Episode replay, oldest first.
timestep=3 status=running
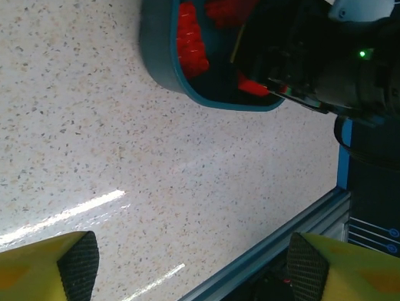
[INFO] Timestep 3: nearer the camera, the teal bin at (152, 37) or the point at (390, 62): point at (390, 62)
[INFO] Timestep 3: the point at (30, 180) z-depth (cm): 21.9
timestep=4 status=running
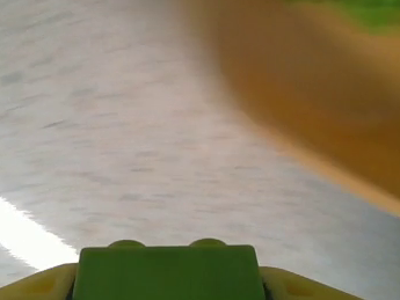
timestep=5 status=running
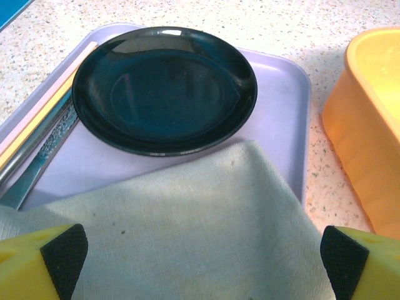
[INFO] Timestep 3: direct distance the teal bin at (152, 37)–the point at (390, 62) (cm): 15.6
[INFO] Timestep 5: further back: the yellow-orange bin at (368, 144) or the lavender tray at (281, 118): lavender tray
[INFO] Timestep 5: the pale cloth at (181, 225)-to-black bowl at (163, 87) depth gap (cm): 6.6
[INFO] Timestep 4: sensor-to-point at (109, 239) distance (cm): 20.7
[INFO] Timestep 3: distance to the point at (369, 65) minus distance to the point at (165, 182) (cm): -13.9
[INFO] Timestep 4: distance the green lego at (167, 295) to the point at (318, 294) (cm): 2.6
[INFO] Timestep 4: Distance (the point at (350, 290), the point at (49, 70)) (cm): 22.4
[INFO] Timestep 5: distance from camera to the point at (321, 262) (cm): 10.7
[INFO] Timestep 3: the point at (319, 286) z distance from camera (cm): 7.5
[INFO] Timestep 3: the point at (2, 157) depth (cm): 20.4
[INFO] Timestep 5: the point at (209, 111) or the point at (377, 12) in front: point at (209, 111)
